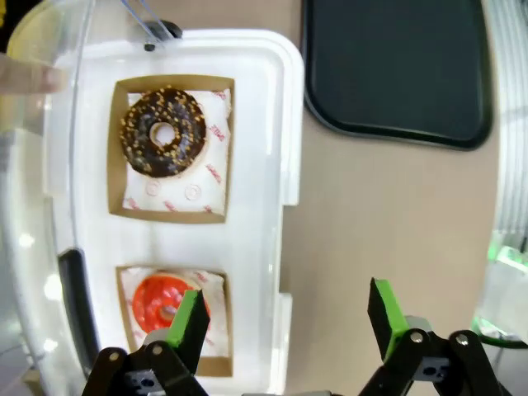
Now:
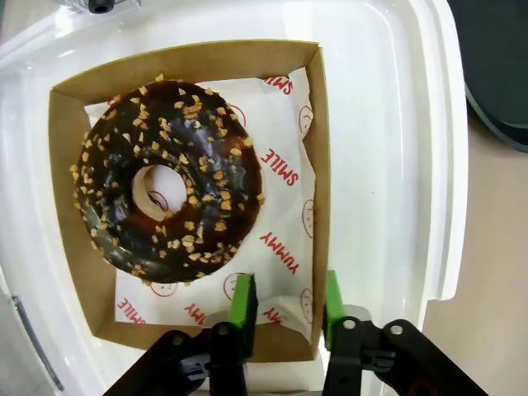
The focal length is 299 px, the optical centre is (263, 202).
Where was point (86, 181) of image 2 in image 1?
[130, 125]
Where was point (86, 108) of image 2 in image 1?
[128, 94]
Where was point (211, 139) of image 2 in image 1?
[188, 112]
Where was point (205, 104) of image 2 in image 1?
[187, 99]
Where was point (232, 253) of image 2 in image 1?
[190, 162]
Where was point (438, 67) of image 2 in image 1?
[294, 89]
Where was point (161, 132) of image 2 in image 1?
[168, 108]
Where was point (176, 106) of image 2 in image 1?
[175, 98]
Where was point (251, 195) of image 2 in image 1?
[201, 137]
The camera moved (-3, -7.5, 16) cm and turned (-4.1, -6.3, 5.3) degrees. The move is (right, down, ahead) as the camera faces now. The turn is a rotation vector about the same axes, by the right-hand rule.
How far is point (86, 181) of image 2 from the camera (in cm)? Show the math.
In image 1: (130, 125)
Lens distortion: too large to triangulate
Depth by eye ~ 11.7 cm
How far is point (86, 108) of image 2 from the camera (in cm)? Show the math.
In image 1: (128, 94)
Lens distortion: too large to triangulate
Depth by eye ~ 13.6 cm
